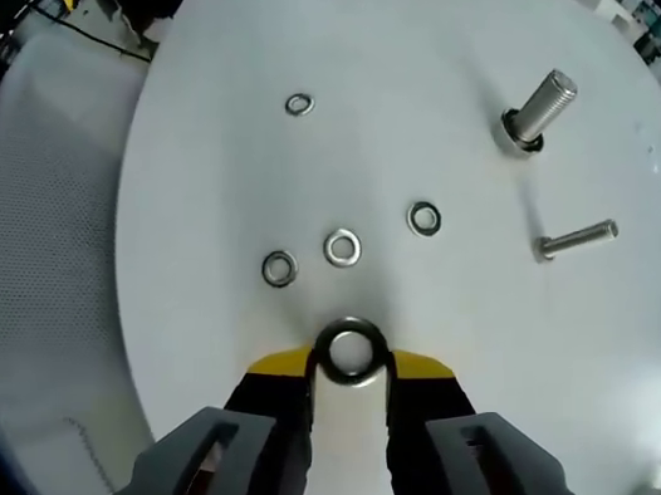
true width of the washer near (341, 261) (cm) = 1.9
